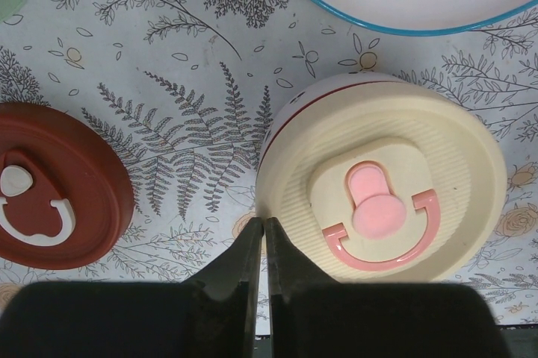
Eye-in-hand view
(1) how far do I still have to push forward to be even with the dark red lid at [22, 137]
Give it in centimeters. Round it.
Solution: Approx. 5 cm
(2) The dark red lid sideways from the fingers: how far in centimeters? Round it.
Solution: 14 cm to the left
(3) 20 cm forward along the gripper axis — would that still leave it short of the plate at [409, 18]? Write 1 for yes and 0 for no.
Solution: 0
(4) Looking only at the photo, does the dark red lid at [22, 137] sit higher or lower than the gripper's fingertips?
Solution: Higher
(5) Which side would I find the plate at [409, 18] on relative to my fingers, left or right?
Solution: Right
